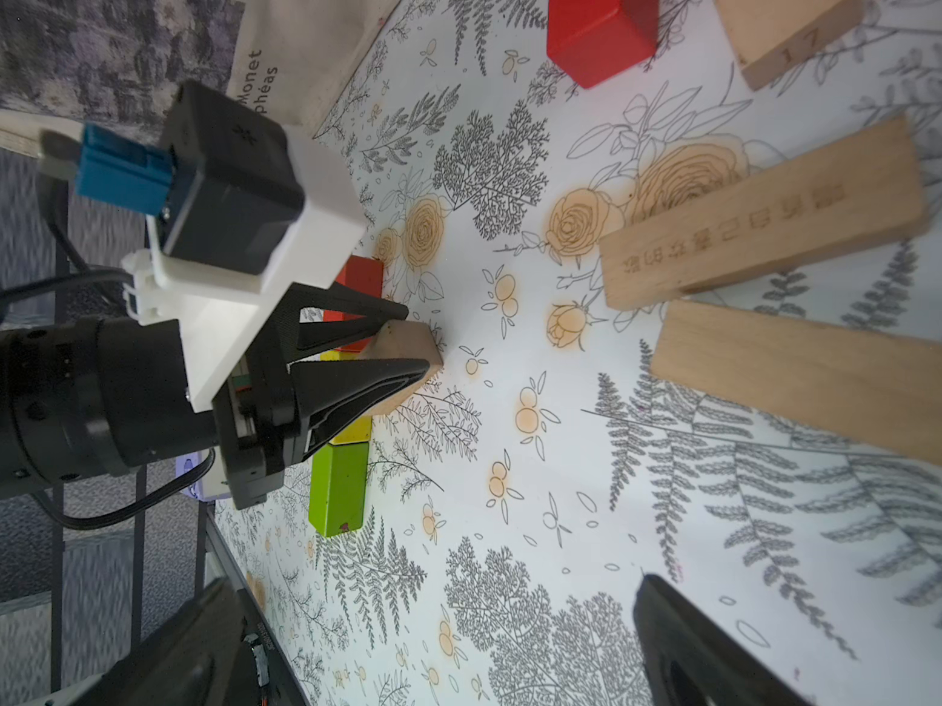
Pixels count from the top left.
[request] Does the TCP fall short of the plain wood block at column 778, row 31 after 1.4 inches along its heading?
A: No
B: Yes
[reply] B
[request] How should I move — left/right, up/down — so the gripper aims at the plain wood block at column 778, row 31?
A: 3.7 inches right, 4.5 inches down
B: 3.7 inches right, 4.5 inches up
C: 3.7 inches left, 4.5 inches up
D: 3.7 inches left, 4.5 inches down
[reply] B
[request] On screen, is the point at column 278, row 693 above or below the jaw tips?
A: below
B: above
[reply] A
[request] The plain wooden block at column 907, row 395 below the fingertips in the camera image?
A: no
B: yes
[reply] A
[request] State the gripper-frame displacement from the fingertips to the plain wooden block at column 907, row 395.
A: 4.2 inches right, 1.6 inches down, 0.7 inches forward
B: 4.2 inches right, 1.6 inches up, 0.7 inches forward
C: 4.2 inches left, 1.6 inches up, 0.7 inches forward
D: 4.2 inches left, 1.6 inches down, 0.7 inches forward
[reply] B
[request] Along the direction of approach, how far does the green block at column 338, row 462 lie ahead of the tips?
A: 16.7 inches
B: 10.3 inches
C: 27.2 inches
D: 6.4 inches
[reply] D
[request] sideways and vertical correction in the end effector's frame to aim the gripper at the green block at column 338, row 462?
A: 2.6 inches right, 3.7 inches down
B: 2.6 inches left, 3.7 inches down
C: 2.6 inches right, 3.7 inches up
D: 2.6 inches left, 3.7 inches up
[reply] B
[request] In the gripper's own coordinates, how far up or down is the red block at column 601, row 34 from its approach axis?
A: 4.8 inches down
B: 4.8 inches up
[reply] B
